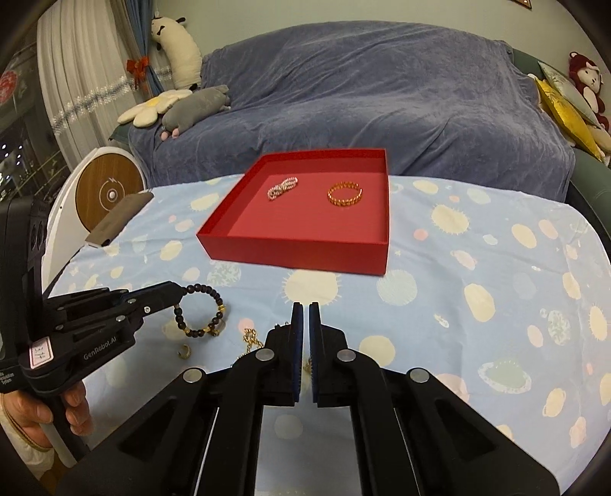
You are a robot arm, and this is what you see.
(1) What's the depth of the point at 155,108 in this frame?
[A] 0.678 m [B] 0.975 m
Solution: [B] 0.975 m
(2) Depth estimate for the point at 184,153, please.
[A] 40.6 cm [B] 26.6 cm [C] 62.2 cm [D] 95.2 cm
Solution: [D] 95.2 cm
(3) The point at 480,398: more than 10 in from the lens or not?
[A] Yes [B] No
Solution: [B] No
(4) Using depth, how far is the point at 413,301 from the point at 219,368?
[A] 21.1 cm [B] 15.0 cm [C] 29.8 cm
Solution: [A] 21.1 cm
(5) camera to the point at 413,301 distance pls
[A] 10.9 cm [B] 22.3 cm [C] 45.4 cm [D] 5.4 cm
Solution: [B] 22.3 cm
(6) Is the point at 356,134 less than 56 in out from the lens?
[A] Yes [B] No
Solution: [A] Yes
